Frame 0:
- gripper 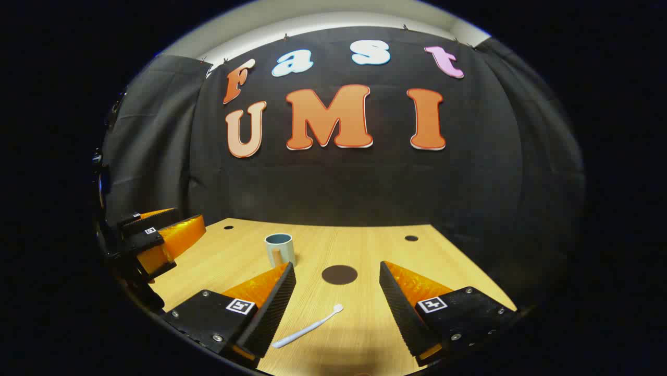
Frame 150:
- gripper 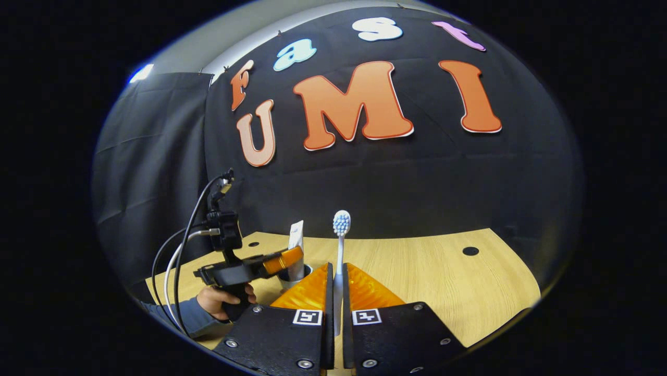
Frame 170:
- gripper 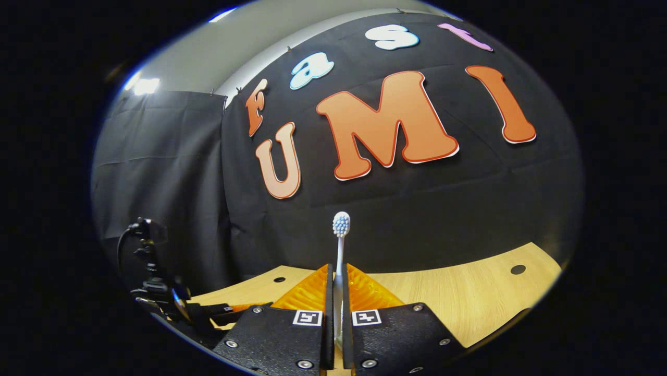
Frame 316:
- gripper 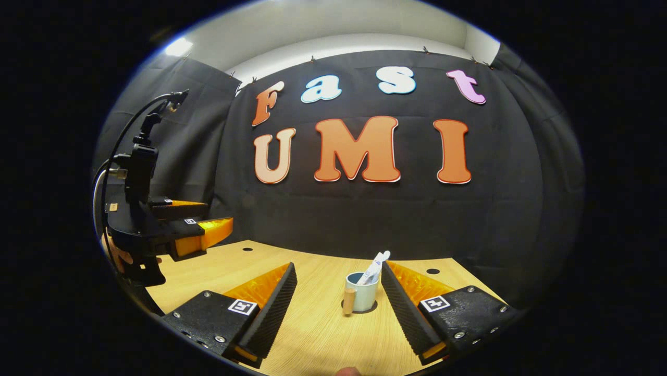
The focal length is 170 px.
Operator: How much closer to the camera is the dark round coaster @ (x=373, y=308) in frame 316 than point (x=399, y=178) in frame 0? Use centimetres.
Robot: 32.6 cm.
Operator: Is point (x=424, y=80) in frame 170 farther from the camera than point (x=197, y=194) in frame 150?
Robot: No.
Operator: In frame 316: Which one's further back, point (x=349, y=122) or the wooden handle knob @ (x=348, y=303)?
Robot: Point (x=349, y=122).
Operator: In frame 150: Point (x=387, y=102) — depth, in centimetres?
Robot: Approximately 41.2 cm.
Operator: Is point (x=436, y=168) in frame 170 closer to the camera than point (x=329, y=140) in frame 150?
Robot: Yes.
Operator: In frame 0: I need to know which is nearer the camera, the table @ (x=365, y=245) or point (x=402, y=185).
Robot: The table @ (x=365, y=245).
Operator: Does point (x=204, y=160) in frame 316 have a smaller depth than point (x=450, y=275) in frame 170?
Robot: No.
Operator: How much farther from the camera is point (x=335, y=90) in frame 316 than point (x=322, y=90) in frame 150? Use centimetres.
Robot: 23.2 cm.
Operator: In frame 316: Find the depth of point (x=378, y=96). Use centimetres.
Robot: Approximately 63.2 cm.
